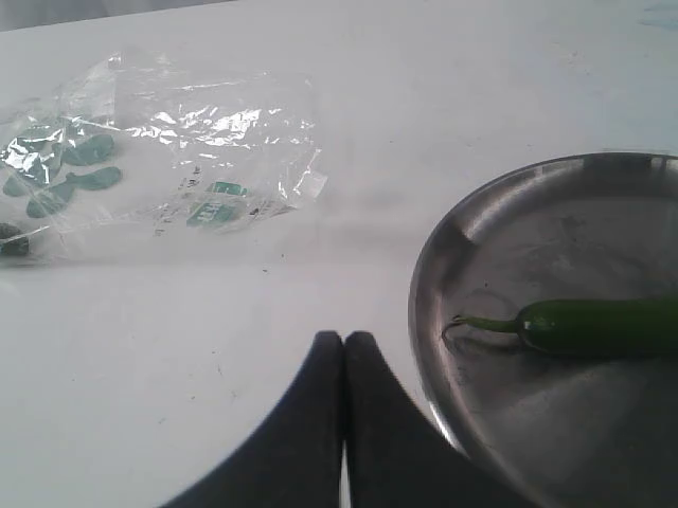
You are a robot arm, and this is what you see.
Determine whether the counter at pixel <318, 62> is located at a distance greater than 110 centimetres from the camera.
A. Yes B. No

B. No

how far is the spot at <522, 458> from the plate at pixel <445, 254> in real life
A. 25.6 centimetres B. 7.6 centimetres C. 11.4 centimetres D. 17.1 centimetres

C. 11.4 centimetres

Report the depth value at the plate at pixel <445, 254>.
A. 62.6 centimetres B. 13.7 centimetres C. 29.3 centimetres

C. 29.3 centimetres

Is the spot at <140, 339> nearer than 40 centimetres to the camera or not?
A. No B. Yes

B. Yes

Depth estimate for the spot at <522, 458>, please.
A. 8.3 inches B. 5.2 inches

A. 8.3 inches

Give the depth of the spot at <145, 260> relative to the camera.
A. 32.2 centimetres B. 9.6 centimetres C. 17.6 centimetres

A. 32.2 centimetres

